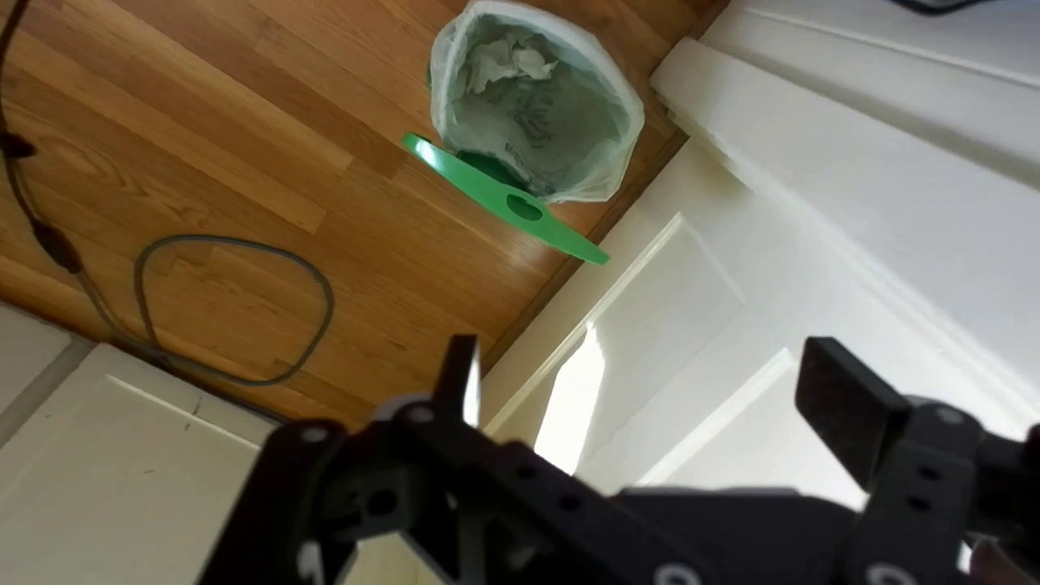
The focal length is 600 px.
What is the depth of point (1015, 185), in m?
0.364
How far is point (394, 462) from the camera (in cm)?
11.1
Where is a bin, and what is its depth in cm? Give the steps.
Pixel: (624, 110)
Endpoints: (431, 94), (630, 155)
Apparent size = √((630 − 431)² + (155 − 94)²) = 208 px
Actual size ≈ 28.0 cm
Distance = focal length × actual size ÷ apparent size = 600 × 28.0 ÷ 208 = 80.8 cm
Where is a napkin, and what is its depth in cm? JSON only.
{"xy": [509, 60], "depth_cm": 90.8}
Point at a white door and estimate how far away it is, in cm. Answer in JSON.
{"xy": [682, 324], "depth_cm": 81.1}
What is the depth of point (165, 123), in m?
0.962
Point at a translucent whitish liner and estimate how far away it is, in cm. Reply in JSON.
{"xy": [582, 114], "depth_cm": 91.5}
